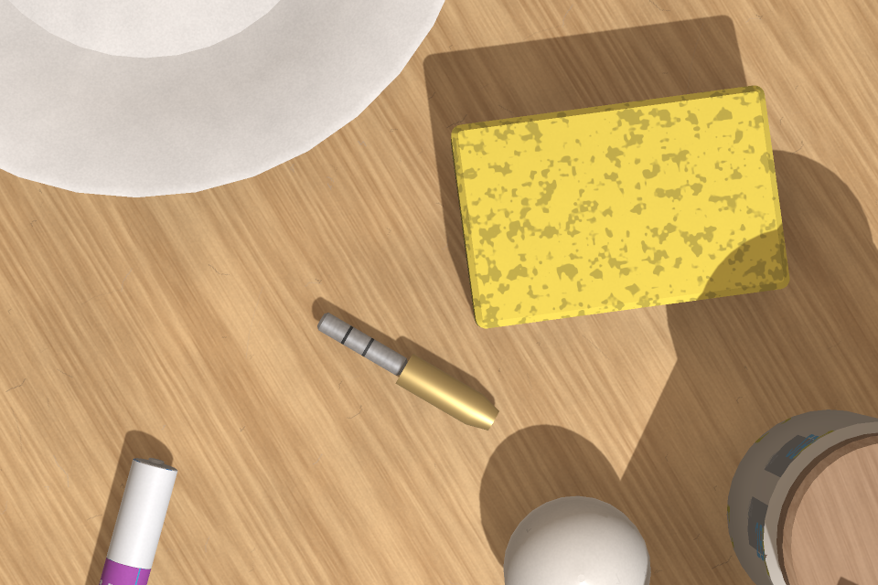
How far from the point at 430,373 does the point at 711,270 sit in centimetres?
9.2

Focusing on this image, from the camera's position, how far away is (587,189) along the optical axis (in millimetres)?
690

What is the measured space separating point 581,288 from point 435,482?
8.1 cm

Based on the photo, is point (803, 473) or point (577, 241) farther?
point (577, 241)

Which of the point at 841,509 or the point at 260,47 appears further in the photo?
the point at 260,47

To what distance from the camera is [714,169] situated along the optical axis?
0.69 m

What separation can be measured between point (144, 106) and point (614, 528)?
19.4cm

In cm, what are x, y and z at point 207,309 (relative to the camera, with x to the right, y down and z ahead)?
(-7.3, 0.5, 72.1)

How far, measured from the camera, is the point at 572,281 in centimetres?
69.0

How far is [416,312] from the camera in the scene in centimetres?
72.1

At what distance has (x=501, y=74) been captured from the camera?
2.369 ft

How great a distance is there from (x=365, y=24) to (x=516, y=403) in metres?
0.13

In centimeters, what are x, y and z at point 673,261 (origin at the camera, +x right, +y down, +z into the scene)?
(7.0, -0.9, 69.0)

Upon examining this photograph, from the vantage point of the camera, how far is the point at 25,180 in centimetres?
72.2

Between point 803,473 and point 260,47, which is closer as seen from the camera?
point 803,473

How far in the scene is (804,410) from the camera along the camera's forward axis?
721mm

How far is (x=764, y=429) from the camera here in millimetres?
721
